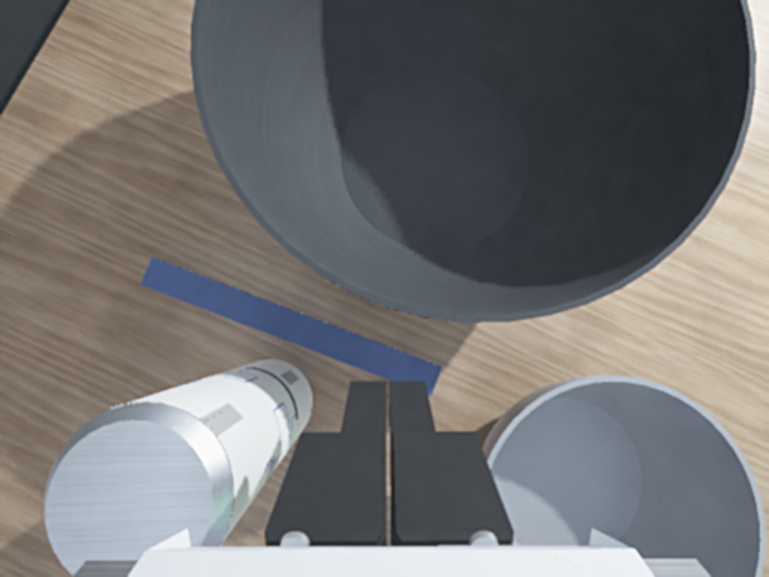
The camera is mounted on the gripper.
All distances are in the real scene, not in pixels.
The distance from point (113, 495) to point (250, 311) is 6 in.
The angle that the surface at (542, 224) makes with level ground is 51°.
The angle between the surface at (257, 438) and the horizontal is 90°.
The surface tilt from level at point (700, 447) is 75°.
